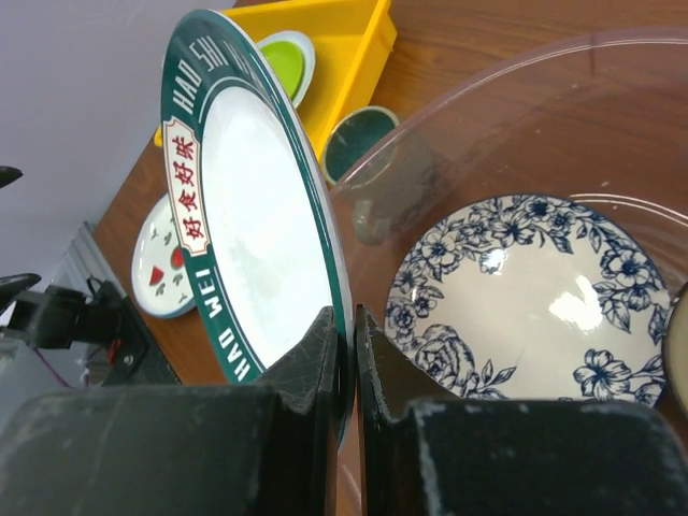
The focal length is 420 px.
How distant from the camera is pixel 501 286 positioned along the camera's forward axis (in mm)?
348

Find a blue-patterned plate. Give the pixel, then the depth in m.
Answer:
(527, 290), 0.337 m

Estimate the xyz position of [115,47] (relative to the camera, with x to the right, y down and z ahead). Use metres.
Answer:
(-0.413, -0.378, 0.728)

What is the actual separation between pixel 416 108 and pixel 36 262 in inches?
31.82

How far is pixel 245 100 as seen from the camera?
189 millimetres

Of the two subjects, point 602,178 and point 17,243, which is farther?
point 17,243

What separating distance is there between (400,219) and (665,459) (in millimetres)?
413

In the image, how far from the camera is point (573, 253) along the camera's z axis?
1.075 ft

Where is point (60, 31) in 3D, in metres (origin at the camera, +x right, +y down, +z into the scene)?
(-0.469, -0.374, 0.671)

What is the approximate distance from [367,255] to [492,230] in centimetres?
15.9

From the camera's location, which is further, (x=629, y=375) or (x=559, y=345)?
(x=559, y=345)

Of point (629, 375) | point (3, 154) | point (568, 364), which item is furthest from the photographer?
point (3, 154)

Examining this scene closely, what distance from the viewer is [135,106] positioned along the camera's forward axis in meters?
0.795

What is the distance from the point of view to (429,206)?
0.456 meters

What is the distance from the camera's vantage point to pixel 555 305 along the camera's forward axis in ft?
1.064

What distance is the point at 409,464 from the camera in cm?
3.9

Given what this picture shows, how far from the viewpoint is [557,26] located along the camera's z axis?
436 mm

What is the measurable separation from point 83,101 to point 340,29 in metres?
0.482
